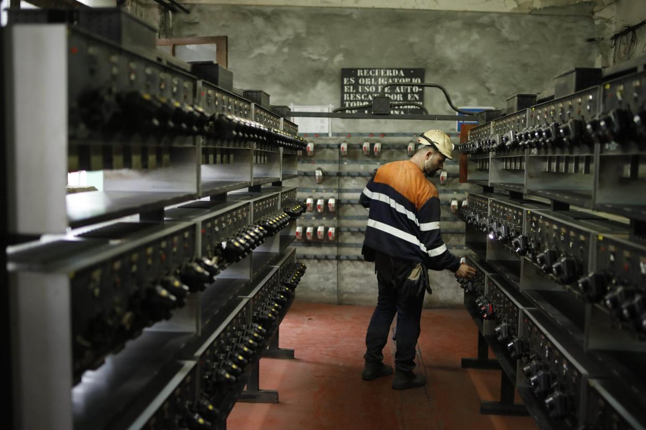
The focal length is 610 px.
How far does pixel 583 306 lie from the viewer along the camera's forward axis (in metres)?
3.59

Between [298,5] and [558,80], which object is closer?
[558,80]

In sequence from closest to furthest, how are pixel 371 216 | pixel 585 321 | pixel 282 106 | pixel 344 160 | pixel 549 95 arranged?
pixel 585 321 → pixel 549 95 → pixel 371 216 → pixel 282 106 → pixel 344 160

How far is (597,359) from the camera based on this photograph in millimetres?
2693

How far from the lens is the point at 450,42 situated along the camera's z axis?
7.90 meters

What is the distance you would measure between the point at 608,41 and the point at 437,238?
4702 millimetres

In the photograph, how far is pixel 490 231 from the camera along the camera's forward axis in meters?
4.75

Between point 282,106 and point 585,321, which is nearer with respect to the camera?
point 585,321

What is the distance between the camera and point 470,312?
5629 mm

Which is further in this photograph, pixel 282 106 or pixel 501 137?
pixel 282 106

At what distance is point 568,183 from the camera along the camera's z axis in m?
4.09

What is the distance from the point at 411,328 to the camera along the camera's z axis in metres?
5.08

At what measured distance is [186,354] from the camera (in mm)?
2830

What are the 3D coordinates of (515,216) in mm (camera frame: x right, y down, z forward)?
(1307, 9, 4121)

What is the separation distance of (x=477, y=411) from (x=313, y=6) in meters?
5.51

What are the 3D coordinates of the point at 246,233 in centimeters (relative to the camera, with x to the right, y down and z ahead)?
(-46, 11, 367)

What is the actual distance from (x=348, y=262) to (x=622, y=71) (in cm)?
537

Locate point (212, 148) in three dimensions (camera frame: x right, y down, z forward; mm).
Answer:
(-650, -391, 3564)

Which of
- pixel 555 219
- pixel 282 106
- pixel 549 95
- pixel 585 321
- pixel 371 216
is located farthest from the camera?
pixel 282 106

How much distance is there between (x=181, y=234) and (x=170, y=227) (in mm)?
64

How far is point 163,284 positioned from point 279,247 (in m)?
3.25

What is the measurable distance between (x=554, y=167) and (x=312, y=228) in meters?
4.14

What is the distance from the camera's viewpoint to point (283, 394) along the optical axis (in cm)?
496
